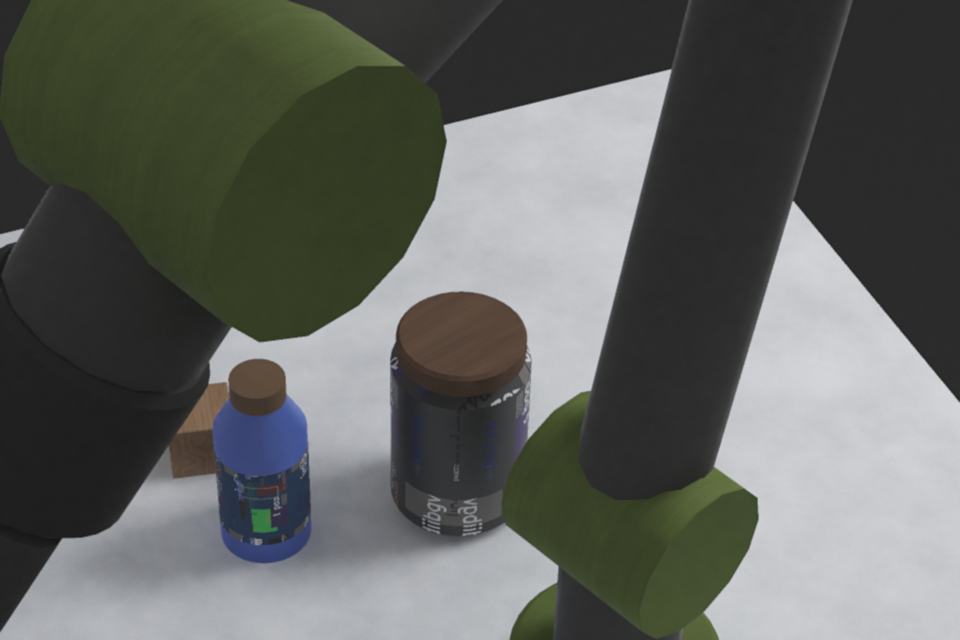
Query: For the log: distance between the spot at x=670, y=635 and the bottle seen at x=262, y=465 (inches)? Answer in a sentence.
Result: The straight-line distance between the spot at x=670, y=635 and the bottle seen at x=262, y=465 is 9.2 inches.
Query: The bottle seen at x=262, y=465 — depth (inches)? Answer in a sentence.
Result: Judging by eye, the bottle seen at x=262, y=465 is 46.4 inches from the camera.
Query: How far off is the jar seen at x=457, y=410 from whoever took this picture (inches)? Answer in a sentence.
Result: The estimated depth of the jar seen at x=457, y=410 from the camera is 46.2 inches.
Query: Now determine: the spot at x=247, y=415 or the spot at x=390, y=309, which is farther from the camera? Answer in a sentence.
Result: Of the spot at x=247, y=415 and the spot at x=390, y=309, the one sitting further away is the spot at x=390, y=309.
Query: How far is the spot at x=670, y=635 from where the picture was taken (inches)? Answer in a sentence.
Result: In this image, the depth of the spot at x=670, y=635 is roughly 43.6 inches.
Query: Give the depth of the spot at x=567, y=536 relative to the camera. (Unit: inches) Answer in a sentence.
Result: From the viewpoint of this photo, the spot at x=567, y=536 is 41.4 inches away.
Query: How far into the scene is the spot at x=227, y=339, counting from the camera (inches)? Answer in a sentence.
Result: The spot at x=227, y=339 sits 53.5 inches from the camera.
